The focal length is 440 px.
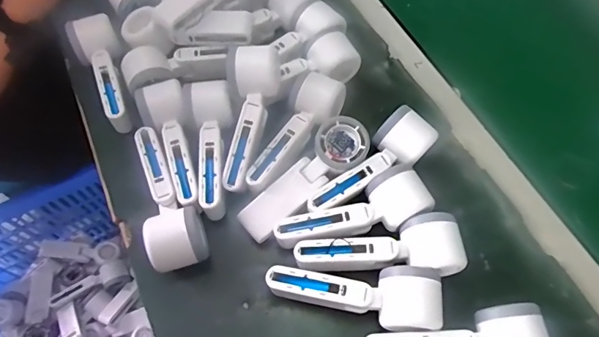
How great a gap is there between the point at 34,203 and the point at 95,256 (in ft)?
0.62

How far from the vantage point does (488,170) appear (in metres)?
0.52

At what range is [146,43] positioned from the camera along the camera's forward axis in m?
0.56

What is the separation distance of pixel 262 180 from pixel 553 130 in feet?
4.01

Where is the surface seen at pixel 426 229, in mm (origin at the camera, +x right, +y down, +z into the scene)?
(124, 60, 431)

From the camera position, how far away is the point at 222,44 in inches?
22.12

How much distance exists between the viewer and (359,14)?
2.044ft

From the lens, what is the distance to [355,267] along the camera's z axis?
1.455ft

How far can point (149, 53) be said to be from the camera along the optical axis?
553 millimetres

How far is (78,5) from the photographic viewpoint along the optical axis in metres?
0.69

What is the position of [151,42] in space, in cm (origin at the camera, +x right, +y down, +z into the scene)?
(-18.6, -15.8, 55.5)

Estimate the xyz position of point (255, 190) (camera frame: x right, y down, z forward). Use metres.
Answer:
(-0.049, 0.024, 0.487)

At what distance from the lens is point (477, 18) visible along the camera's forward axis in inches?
52.24

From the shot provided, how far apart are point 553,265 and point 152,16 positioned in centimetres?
54.1

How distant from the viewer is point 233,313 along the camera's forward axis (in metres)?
0.46

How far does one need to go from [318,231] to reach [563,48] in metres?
1.18

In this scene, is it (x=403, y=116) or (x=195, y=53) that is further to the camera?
(x=195, y=53)

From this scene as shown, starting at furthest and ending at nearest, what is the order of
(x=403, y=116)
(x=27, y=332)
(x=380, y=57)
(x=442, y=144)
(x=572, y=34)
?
(x=572, y=34) → (x=27, y=332) → (x=380, y=57) → (x=442, y=144) → (x=403, y=116)

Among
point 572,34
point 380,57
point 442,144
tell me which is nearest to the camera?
point 442,144

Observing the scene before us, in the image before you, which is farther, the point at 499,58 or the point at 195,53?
the point at 499,58

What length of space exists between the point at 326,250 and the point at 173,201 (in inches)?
6.59

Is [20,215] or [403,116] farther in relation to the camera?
[20,215]

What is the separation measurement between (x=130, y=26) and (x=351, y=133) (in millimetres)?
314
